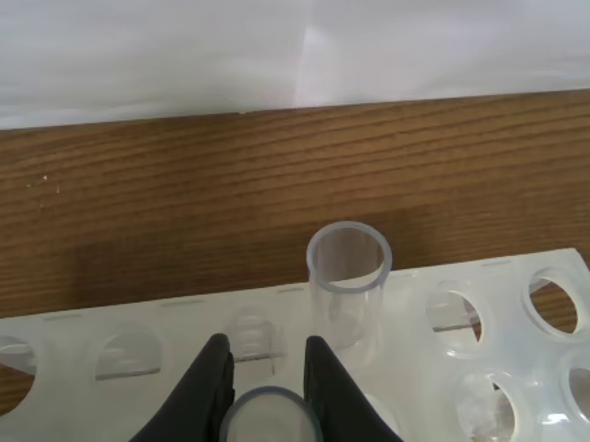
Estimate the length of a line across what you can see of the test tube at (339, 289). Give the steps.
Real size ≈ 2.1 cm
Edge pixels: (311, 289), (381, 289)
Apparent size = 381 - 311 = 70 px
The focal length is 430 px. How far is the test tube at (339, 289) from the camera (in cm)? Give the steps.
Distance = focal length * real size / apparent size = 430 * 2.1 / 70 = 12.9 cm
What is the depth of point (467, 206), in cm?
24.8
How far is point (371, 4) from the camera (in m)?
0.22
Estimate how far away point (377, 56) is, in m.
0.25
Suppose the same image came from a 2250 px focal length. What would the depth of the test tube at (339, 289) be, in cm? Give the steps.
Distance = focal length * real size / apparent size = 2250 * 2.1 / 70 = 67.5 cm
